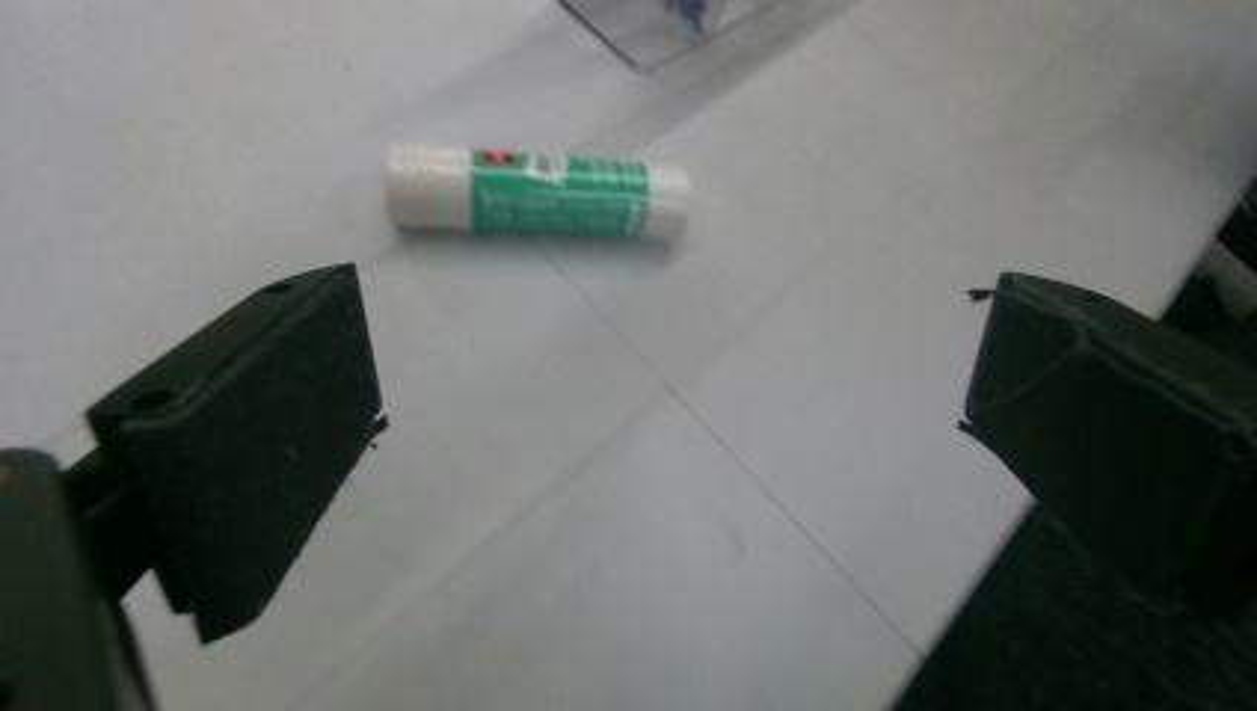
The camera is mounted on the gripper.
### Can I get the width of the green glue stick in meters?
about 0.024 meters

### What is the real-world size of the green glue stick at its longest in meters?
about 0.095 meters

